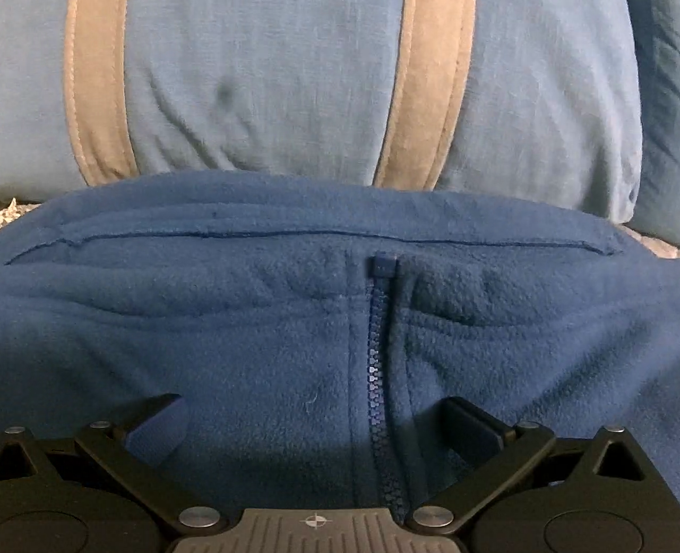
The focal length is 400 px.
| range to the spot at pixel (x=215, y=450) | 110 mm |
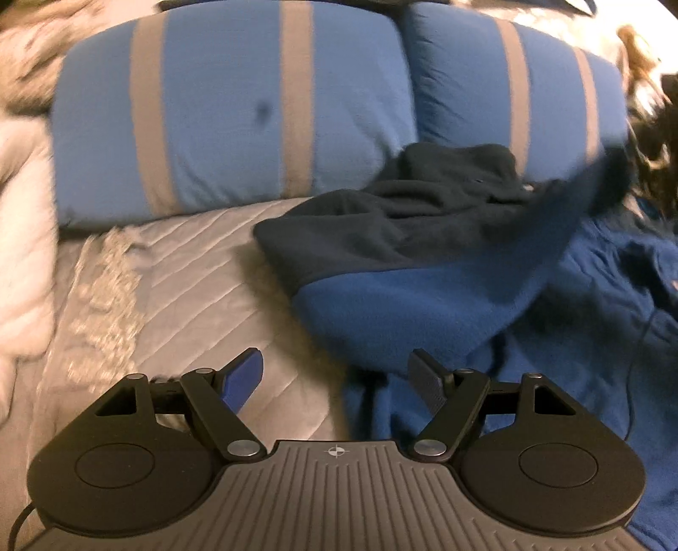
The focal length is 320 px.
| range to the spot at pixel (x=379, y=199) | 374 mm |
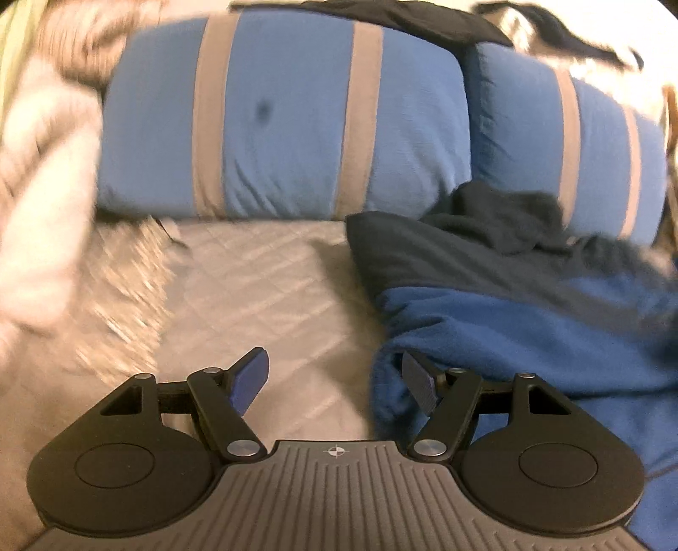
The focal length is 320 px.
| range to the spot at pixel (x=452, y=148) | 400 mm |
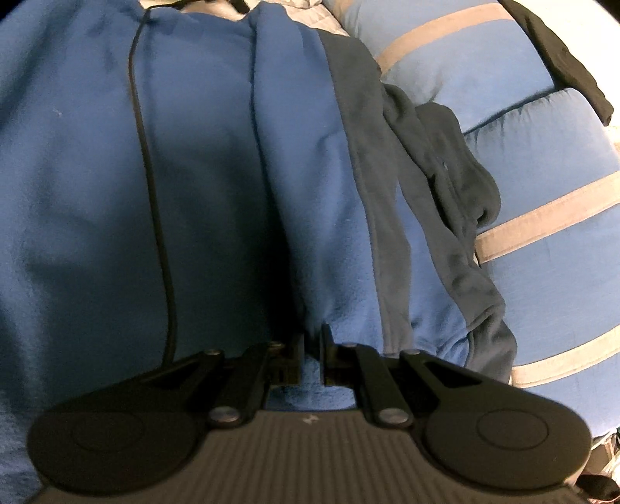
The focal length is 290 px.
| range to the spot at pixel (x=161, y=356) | 145 mm |
